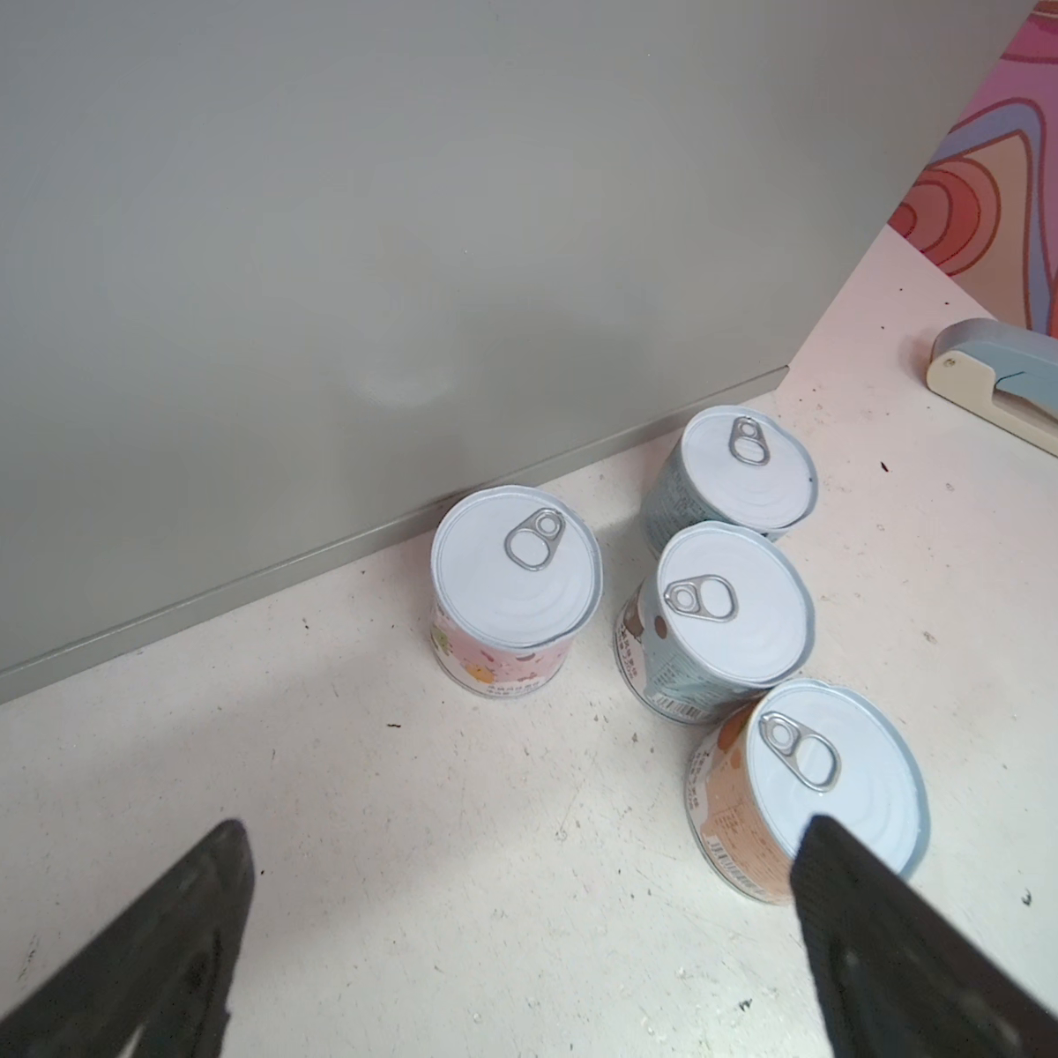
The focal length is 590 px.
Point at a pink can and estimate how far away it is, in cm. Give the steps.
Position in the image: (513, 560)
Edges: (435, 591), (601, 591)
Apparent size = 601 - 435 = 166 px
True size: about 7.1 cm
Depth = focal length * true size / apparent size = 590 * 7.1 / 166 = 25.2 cm
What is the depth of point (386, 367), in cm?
21.8
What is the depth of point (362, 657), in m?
0.28
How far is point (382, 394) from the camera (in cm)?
22.8
